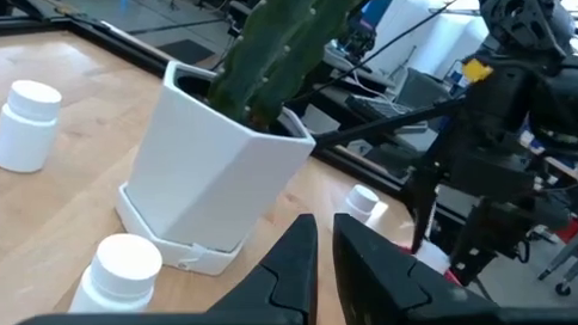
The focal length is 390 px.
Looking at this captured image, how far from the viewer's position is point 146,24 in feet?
11.73

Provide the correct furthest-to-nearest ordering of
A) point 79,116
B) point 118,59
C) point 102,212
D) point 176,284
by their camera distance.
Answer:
point 118,59 > point 79,116 > point 102,212 > point 176,284

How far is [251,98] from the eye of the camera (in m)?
0.30

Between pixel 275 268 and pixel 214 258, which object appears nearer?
pixel 275 268

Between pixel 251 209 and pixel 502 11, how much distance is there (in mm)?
300

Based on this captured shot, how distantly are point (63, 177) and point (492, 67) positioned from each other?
1.355 ft

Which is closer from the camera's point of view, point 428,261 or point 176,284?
point 176,284

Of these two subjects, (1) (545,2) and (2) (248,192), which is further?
(1) (545,2)

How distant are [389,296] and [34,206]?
329mm

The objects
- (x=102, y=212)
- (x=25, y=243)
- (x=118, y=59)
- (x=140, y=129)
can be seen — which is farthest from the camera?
(x=118, y=59)

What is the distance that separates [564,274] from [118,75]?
13.574 ft

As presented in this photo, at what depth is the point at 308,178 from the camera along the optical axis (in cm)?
65.6

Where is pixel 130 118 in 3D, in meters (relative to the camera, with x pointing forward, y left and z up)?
(0.516, 0.213, 0.059)

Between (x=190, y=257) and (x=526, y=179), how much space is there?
285 millimetres

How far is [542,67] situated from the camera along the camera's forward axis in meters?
0.34

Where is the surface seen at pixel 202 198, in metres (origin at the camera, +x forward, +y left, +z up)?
(0.293, 0.066, -0.028)

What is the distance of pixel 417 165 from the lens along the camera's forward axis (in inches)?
15.02

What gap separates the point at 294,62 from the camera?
30.4 centimetres

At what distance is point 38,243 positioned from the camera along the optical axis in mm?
280

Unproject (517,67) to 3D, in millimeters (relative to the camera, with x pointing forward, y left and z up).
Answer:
(351, -209, 87)

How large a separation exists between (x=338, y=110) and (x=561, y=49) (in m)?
0.76

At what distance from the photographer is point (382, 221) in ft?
2.15

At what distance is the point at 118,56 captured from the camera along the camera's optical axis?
0.70 metres
